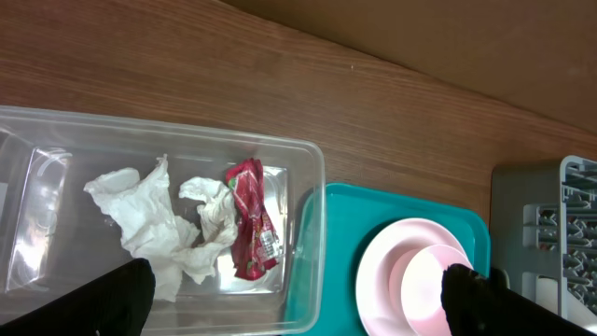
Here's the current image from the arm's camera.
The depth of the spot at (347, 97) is 454 mm.
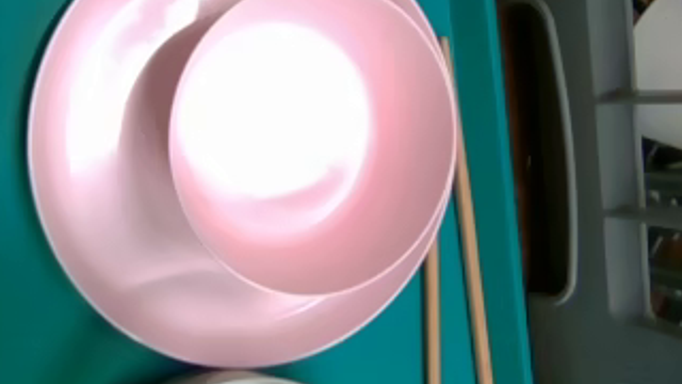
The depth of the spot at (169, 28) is 270 mm.
